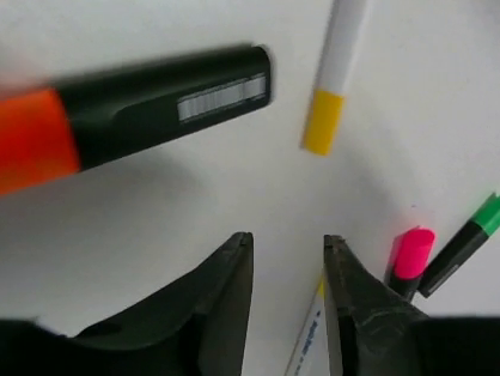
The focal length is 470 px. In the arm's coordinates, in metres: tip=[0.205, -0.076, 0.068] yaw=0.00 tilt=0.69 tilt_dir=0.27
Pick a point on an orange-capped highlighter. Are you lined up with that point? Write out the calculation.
Orange-capped highlighter: at (8, 145)
Spot straight below the gripper: (198, 157)
Gap right in the image ~ -0.057 m
Gap up in the image ~ 0.039 m
Image right, in the arm's axes = (cos(yaw), sin(yaw)) = (cos(0.00), sin(0.00)) = (1.000, 0.000)
Image up, in the arm's axes = (-sin(yaw), cos(yaw)) = (0.000, 1.000)
Move = gap right * image right + gap up * image up = -0.057 * (1.000, 0.000) + 0.039 * (0.000, 1.000) = (-0.057, 0.039) m
Target = tip + move = (0.205, -0.076) + (-0.057, 0.039) = (0.148, -0.037) m
Distance to move = sqrt((-0.057)**2 + 0.039**2) = 0.069 m
Lined up (within 0.02 m)? 0.069 >= 0.02, so no
